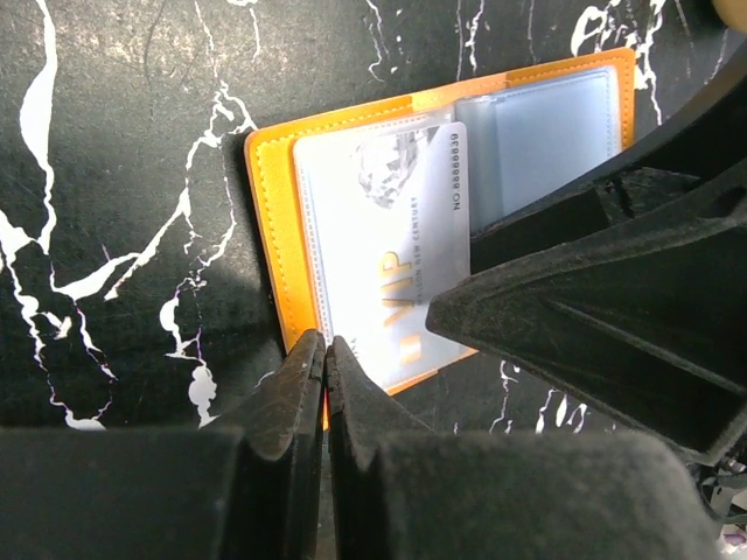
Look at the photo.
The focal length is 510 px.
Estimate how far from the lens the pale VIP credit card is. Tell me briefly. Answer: The pale VIP credit card is at a depth of 6.1 inches.
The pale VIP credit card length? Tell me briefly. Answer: The estimated length of the pale VIP credit card is 3.5 inches.
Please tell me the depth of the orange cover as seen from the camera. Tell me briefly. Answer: The depth of the orange cover is 5.6 inches.
